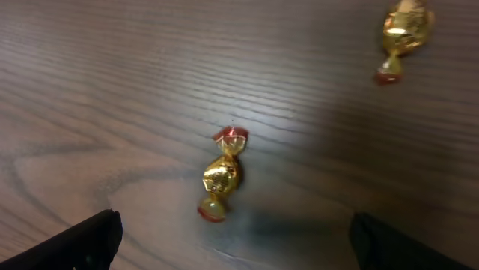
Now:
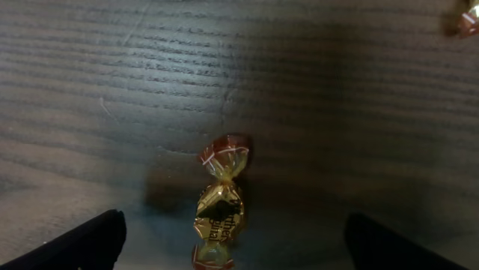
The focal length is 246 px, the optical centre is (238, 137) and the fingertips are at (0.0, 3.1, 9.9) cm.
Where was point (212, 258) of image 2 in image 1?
[211, 210]
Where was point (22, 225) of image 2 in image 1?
[98, 172]
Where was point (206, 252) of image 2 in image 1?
[207, 203]
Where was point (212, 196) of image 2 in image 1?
[216, 162]
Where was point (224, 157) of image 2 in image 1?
[229, 141]
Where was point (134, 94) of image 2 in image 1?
[183, 98]
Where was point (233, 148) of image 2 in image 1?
[234, 135]
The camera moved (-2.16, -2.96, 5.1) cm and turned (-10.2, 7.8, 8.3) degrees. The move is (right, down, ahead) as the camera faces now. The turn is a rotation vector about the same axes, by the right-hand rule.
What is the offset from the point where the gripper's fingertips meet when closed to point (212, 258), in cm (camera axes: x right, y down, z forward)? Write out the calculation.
Match in image 1: (211, 210)
Lens distortion: small
With the camera's turn undone = (211, 210) rotated by (10.2, -7.8, -8.3) degrees = (186, 171)
Shift in y = 171 - 258 = -87 px
Pixels from centre = 171 - 137 = 34 px
Depth = (focal length · move down - pixels from centre · move ahead) / shift = (246 · (-2.96) - 34 · 5.1) / (-87) = (-728.16 - 173.4) / (-87) = -901.56 / (-87) = 10.4 cm
Right of the camera = (x - centre x) · depth / focal length = (212 - 238) · 10.4 / 246 = -1.1 cm
Down from the camera = (y - centre y) · depth / focal length = (258 - 137) · 10.4 / 246 = 5.1 cm
From the fingertips = (right, down, depth) - fingertips = (-1.1, 5.1, 10.4) - (0.0, 3.1, 9.9) = (-1.1, 2.0, 0.5) cm
Would closing now pinch that exact spot? no
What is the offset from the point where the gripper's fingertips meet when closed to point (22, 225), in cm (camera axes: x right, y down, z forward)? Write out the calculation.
Match in image 1: (98, 172)
Lens distortion: small
With the camera's turn undone = (98, 172) rotated by (10.2, -7.8, -8.3) degrees = (57, 153)
Shift in y = 153 - 225 = -72 px
Pixels from centre = 153 - 137 = 16 px
Depth = (focal length · move down - pixels from centre · move ahead) / shift = (246 · (-2.96) - 16 · 5.1) / (-72) = (-728.16 - 81.6) / (-72) = -809.76 / (-72) = 11.2 cm
Right of the camera = (x - centre x) · depth / focal length = (22 - 238) · 11.2 / 246 = -9.8 cm
Down from the camera = (y - centre y) · depth / focal length = (225 - 137) · 11.2 / 246 = 4.0 cm
From the fingertips = (right, down, depth) - fingertips = (-9.8, 4.0, 11.2) - (0.0, 3.1, 9.9) = (-9.8, 0.9, 1.3) cm
Would closing now pinch that exact spot? no
